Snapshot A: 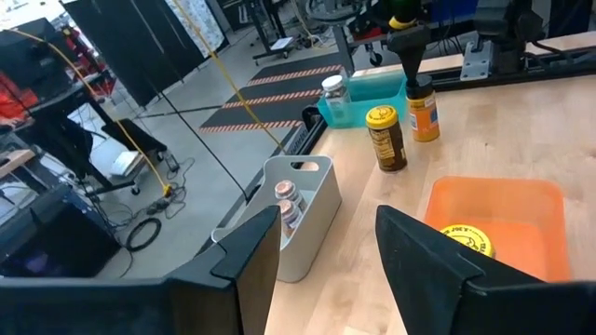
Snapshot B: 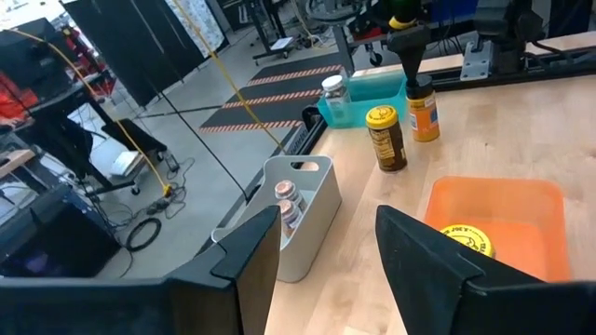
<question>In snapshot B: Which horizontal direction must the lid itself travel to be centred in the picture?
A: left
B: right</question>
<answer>A</answer>
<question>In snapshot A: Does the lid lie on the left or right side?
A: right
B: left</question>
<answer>A</answer>
